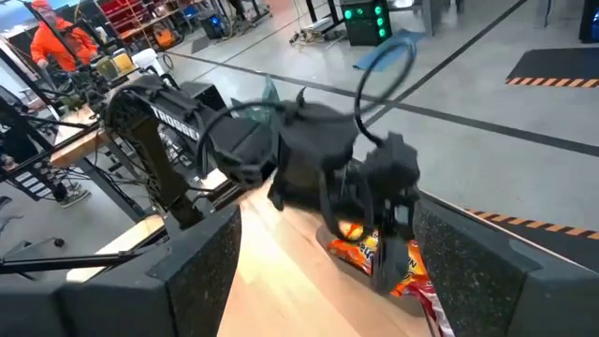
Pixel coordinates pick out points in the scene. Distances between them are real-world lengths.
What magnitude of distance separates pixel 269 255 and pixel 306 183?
0.344 meters

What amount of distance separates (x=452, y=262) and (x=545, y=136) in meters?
1.997

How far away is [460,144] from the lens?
5.882 feet

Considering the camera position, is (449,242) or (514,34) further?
(514,34)

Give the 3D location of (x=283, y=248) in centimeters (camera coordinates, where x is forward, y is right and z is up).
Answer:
(61.1, -3.2, -16.1)

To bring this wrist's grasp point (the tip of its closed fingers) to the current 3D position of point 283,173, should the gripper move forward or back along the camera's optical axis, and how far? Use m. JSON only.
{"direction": "forward", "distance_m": 0.209}

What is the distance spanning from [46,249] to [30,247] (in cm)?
18.2

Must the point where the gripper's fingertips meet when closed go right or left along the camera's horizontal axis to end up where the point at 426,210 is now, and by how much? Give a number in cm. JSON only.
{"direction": "right", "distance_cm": 3.1}

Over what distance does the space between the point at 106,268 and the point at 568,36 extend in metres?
3.095

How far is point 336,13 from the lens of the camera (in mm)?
4251

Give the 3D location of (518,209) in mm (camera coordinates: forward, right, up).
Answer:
(1354, 992, -182)

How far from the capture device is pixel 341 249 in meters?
0.463

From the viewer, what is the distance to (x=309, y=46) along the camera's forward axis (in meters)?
4.234

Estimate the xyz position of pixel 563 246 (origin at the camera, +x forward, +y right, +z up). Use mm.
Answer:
(1151, 1016, -298)

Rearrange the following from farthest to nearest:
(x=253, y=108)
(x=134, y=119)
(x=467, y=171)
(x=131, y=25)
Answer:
(x=131, y=25) → (x=467, y=171) → (x=134, y=119) → (x=253, y=108)

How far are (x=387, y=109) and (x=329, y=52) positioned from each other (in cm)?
175.3

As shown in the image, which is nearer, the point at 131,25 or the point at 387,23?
the point at 387,23

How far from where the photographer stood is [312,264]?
0.557 m

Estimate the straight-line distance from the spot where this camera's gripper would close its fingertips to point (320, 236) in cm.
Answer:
41.7

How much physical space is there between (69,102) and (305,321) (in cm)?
273.9

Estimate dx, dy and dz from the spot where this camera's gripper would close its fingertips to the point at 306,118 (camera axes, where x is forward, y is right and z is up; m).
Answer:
(0.165, -0.004, 0.064)

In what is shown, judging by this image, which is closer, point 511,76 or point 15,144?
point 15,144

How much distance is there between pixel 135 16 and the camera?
464.8 centimetres

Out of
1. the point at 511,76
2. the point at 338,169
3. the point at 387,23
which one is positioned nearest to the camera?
the point at 338,169

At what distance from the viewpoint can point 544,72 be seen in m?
2.011

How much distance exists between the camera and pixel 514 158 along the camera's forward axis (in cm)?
157.0

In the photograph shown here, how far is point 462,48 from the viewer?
8.740 ft
